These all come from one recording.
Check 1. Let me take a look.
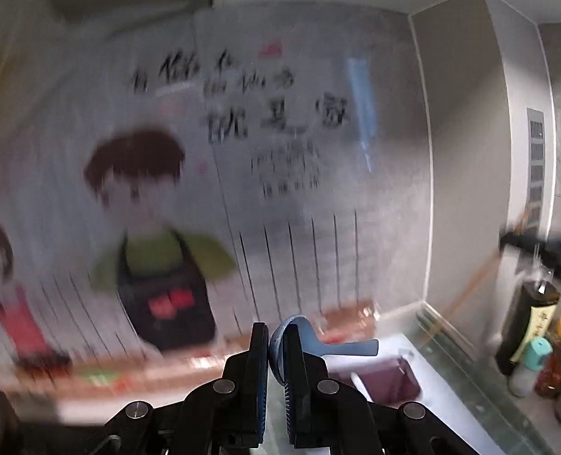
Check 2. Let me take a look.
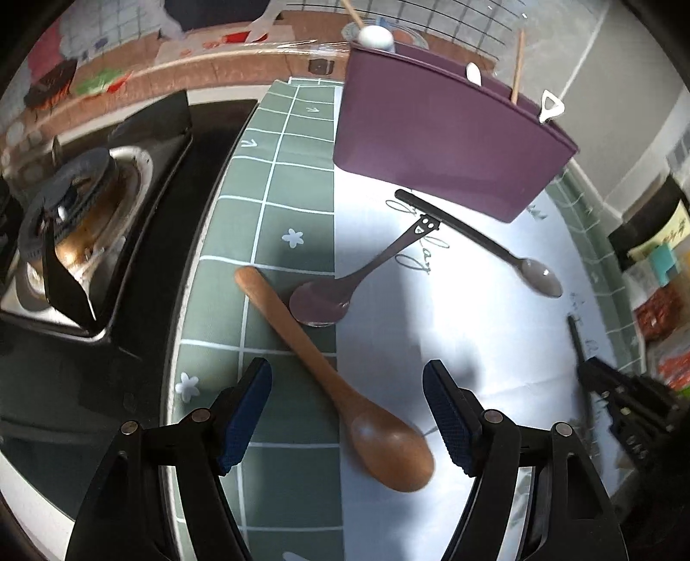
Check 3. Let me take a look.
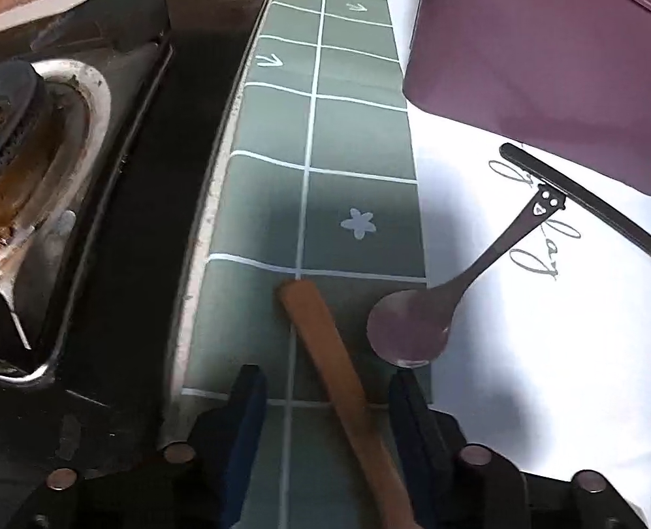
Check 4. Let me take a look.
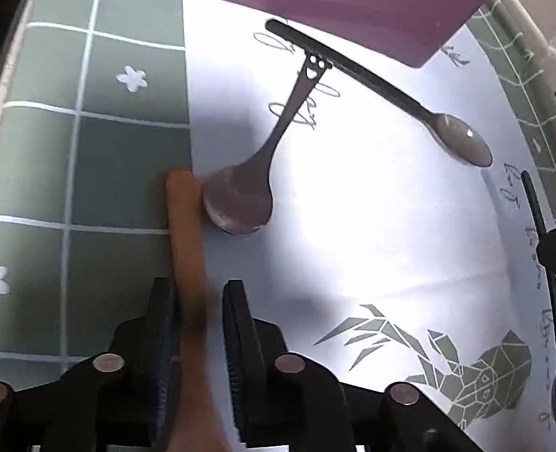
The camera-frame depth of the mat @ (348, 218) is 17.2 cm.
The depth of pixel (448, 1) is 18.5 cm.
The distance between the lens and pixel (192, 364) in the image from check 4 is 12.1 cm.
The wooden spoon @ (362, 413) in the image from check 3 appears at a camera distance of 12.1 cm.
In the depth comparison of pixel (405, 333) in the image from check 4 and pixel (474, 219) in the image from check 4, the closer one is pixel (405, 333) in the image from check 4.
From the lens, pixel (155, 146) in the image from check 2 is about 16.9 cm away.
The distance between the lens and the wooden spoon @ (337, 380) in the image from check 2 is 12.2 cm.
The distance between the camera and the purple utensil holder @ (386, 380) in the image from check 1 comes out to 38.7 cm.
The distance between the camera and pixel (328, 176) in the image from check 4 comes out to 17.6 cm.
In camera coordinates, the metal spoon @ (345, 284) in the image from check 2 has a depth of 15.3 cm.
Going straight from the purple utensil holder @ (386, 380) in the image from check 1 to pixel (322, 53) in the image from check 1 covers 54.4 cm.
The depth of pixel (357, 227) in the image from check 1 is 49.6 cm.
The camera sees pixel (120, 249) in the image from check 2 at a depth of 12.4 cm.
